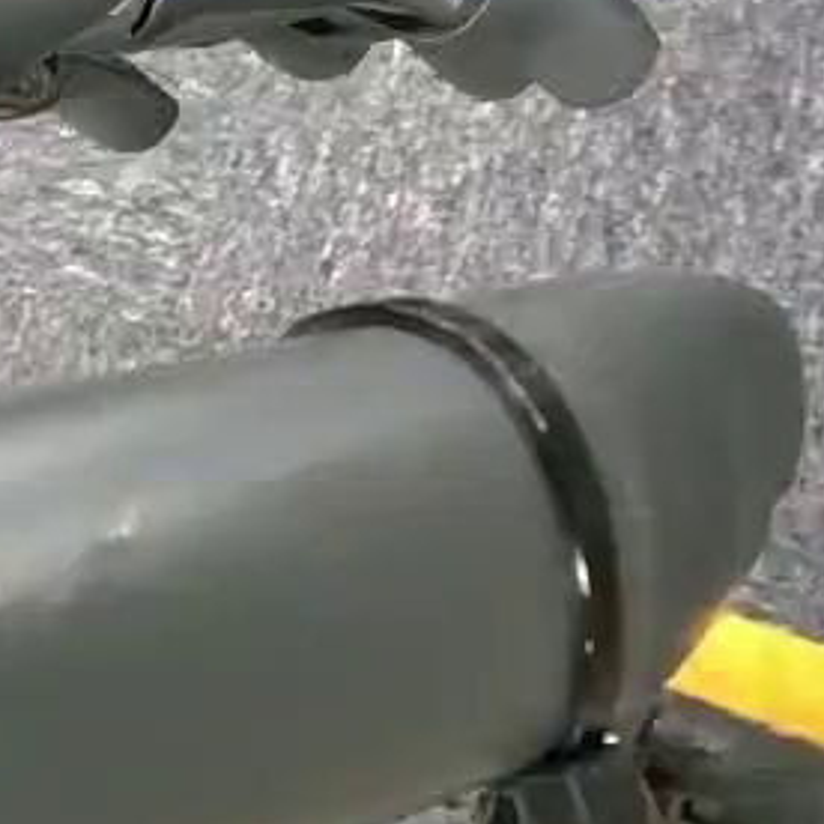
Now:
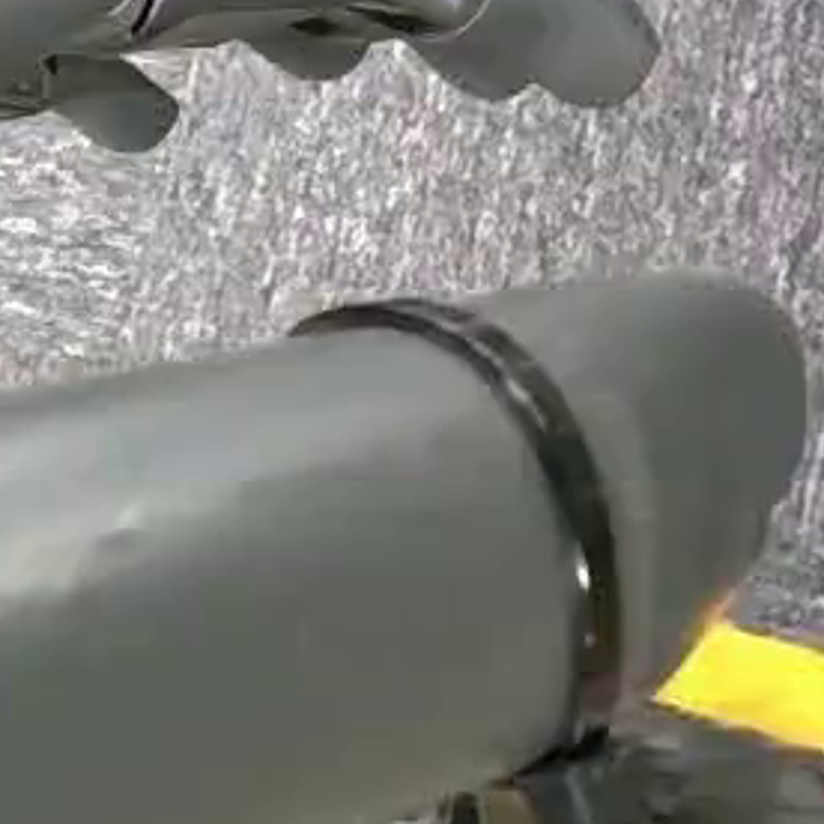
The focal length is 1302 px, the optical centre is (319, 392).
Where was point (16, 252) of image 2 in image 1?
[77, 214]
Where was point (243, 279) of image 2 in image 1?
[303, 251]
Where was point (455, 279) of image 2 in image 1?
[517, 261]
